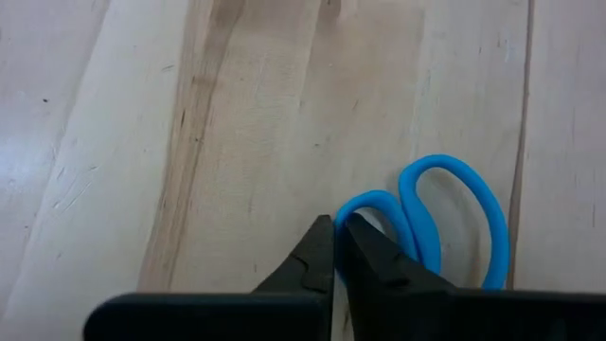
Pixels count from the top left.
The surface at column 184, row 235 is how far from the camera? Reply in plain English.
It's about 10.2 cm away.

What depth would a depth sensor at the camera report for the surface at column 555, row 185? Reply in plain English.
It's roughly 10.3 cm from the lens.

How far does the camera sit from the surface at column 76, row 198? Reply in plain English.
The surface at column 76, row 198 sits about 10.4 cm away.

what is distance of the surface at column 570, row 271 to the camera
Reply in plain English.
It's roughly 9.8 cm from the lens.

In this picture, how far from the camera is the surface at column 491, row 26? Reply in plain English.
The depth is 11.3 cm.

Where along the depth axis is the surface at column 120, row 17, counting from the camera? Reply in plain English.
11.5 cm.

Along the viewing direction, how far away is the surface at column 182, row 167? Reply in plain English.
10.5 cm.

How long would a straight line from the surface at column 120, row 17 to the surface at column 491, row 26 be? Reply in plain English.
They're about 13.9 cm apart.

